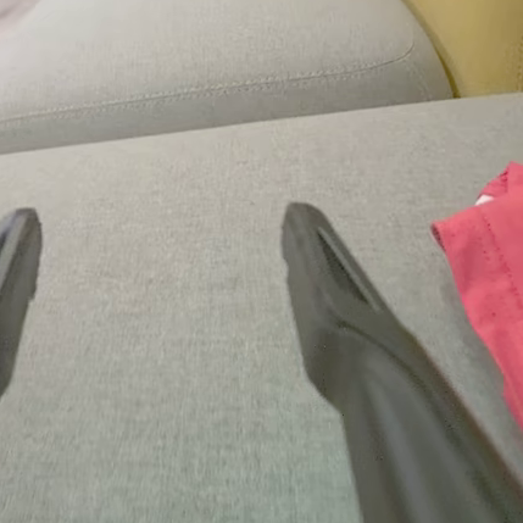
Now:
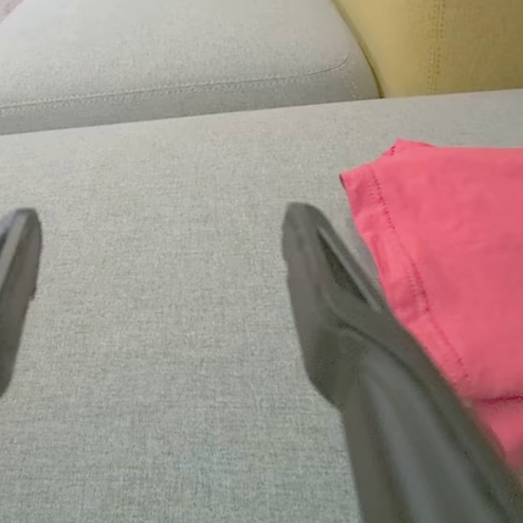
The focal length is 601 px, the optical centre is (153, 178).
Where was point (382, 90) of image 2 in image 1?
[456, 86]
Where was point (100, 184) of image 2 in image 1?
[96, 227]
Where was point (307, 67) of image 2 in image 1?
[363, 60]
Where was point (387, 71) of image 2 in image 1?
[462, 61]
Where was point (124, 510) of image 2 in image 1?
out of view
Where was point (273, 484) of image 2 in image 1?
out of view
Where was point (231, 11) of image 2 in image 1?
out of view
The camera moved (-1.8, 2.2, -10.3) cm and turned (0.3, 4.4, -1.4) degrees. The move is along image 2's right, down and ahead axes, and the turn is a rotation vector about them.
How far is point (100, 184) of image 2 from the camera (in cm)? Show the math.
Match in image 1: (96, 227)
Lens distortion: small
With the camera's turn undone = (96, 227) rotated by (-0.3, -4.4, 1.4) degrees = (48, 229)
Parallax in x = 48 − 100 = -52 px
Pixels from centre = 48 − 153 = -105 px
Depth = (focal length × move right − pixels from centre × move ahead) / parallax = (601 × (-1.8) − (-105) × (-10.3)) / (-52) = (-1081.8 − 1081.5) / (-52) = -2163.3 / (-52) = 41.6 cm
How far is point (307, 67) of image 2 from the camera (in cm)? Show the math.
Match in image 1: (363, 60)
Lens distortion: small
With the camera's turn undone = (363, 60) rotated by (-0.3, -4.4, 1.4) degrees = (315, 70)
Parallax in x = 315 − 307 = 8 px, too small to triangulate
Depth by eye ≈ 67.9 cm
